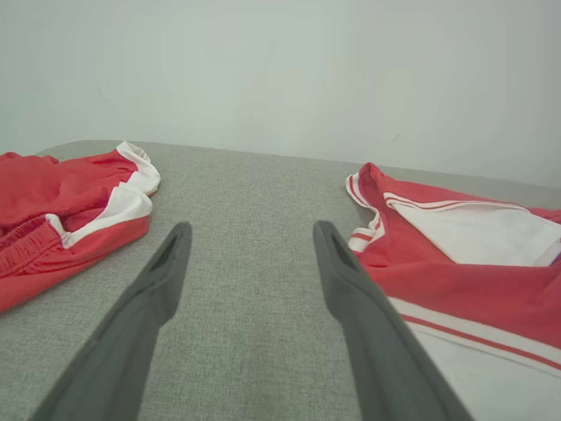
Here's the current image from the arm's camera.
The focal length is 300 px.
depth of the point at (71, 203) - 22.8cm.
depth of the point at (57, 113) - 57.5cm.
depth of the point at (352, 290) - 7.8cm.
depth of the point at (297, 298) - 21.9cm.
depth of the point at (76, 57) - 53.2cm.
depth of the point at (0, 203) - 21.8cm.
